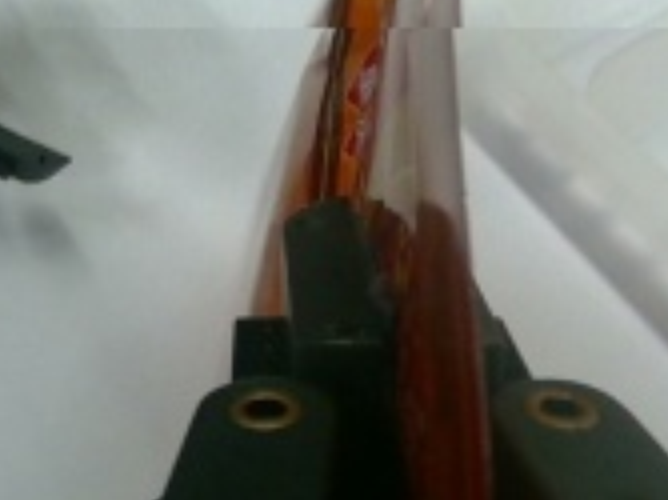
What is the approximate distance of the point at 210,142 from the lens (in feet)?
1.230

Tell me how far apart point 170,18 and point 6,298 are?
161 mm

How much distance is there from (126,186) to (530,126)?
0.568ft

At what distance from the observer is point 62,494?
0.980 ft

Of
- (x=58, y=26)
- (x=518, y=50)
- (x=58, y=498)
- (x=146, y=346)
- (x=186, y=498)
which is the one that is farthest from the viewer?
(x=58, y=26)

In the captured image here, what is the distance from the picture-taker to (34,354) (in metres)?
0.326

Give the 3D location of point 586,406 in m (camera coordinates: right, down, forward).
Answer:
(0.021, 0.013, 0.074)

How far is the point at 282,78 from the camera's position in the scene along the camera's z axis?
392 mm

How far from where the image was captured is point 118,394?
31.7cm

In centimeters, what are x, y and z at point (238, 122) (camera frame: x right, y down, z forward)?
(-4.3, -5.6, 38.0)

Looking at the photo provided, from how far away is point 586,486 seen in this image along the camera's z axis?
0.208ft

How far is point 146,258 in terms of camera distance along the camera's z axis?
34.6 cm

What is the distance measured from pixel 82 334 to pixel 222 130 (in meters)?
0.109

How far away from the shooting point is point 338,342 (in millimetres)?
83

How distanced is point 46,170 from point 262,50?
0.129 meters

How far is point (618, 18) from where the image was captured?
406mm

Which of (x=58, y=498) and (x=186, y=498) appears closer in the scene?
(x=186, y=498)

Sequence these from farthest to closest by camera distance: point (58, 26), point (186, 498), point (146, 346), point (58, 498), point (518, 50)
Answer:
point (58, 26), point (518, 50), point (146, 346), point (58, 498), point (186, 498)

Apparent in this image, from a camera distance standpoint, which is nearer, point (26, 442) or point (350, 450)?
point (350, 450)

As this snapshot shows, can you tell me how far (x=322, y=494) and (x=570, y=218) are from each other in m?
0.302

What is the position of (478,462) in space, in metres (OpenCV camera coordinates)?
(0.011, 0.017, 0.069)

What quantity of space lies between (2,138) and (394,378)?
26.1 cm

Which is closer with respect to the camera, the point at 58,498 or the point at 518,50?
the point at 58,498
